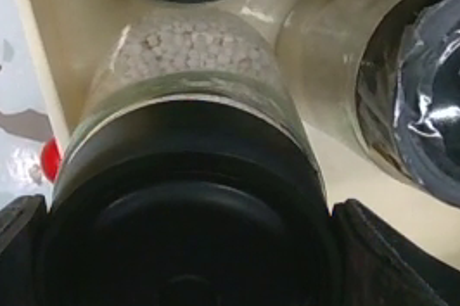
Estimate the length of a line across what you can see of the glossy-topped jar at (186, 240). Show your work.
Physical span ~ 5.7 cm
Edges: (53, 189), (339, 300)
Span in pixels = sqrt((339 - 53)**2 + (300 - 189)**2) = 307 px
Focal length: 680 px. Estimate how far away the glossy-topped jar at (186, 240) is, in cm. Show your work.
Distance from the camera = focal length * physical span / span in pixels = 680 * 5.7 / 307 = 12.6 cm
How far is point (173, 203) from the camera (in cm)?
11.8
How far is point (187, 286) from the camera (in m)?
0.119
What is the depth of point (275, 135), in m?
0.136
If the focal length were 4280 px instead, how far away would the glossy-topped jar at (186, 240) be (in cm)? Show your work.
Distance from the camera = focal length * physical span / span in pixels = 4280 * 5.7 / 307 = 79.5 cm
